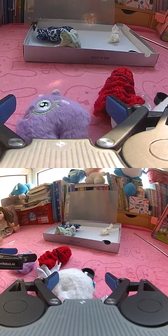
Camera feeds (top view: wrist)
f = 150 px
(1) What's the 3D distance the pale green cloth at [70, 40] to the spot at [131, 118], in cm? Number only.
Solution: 21.3
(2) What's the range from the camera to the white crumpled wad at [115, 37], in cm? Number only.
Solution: 39.9
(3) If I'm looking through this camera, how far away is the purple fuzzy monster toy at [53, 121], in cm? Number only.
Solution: 14.4
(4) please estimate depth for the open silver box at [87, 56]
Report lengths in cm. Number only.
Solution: 29.1
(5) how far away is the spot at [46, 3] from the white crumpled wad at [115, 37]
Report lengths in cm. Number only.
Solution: 25.1
